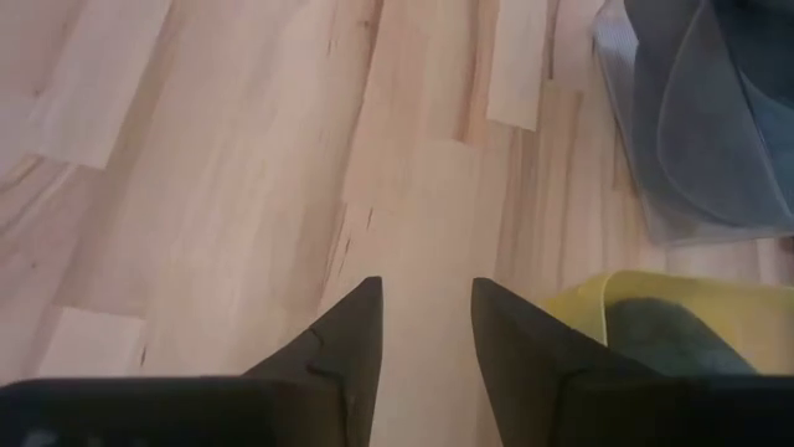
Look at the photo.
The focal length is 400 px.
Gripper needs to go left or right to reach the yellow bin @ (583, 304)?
right
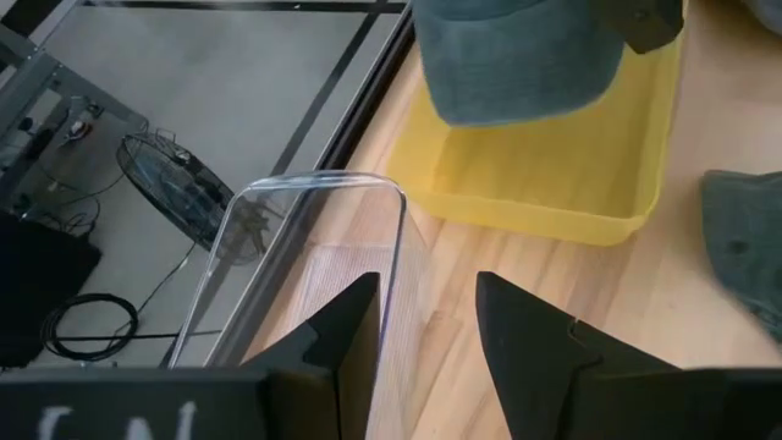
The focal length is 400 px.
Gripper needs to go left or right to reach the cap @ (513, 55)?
right
